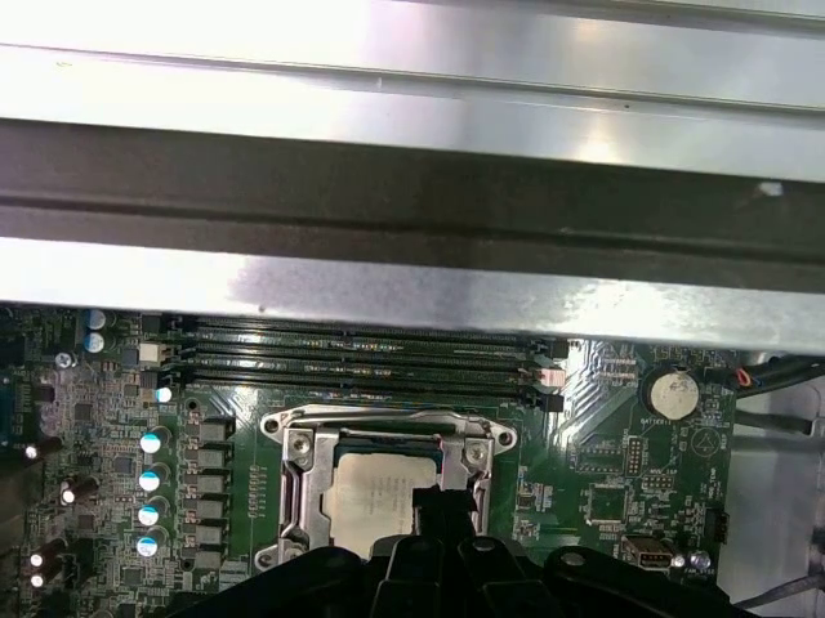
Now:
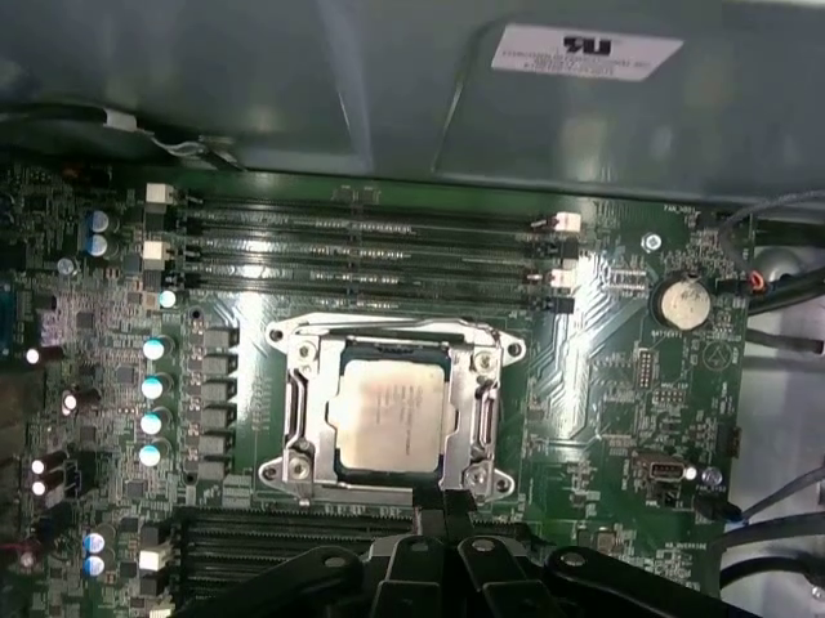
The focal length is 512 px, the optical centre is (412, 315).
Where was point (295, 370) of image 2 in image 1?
[290, 461]
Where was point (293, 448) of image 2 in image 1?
[288, 537]
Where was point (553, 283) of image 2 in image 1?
[543, 382]
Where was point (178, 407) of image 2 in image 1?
[175, 495]
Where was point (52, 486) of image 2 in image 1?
[50, 576]
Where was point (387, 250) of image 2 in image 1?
[380, 343]
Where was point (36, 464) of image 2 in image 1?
[35, 557]
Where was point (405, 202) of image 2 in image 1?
hidden
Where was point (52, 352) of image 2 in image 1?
[50, 443]
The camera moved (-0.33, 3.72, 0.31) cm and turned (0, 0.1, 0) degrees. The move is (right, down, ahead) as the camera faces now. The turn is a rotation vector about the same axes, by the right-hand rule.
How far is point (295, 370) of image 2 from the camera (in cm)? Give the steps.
Same point in image 1: (290, 461)
Lens distortion: small
With the camera's turn undone = (290, 461) rotated by (0, -0.1, 0) degrees = (289, 461)
Shift in y = 461 − 370 = 91 px
Pixels from centre = 461 − 315 = 146 px
Depth = (focal length × move down − pixels from centre × move ahead) ÷ shift = (512 × 3.72 − 146 × 0.31) ÷ 91 = (1904.64 − 45.26) ÷ 91 = 1859.38 ÷ 91 = 20.4 cm
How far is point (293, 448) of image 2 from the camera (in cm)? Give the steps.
Same point in image 1: (288, 537)
Lens distortion: small
With the camera's turn undone = (288, 537) rotated by (0, -0.1, 0) degrees = (287, 537)
Shift in y = 537 − 448 = 89 px
Pixels from centre = 537 − 315 = 222 px
Depth = (focal length × move down − pixels from centre × move ahead) ÷ shift = (512 × 3.72 − 222 × 0.31) ÷ 89 = (1904.64 − 68.82) ÷ 89 = 1835.82 ÷ 89 = 20.6 cm
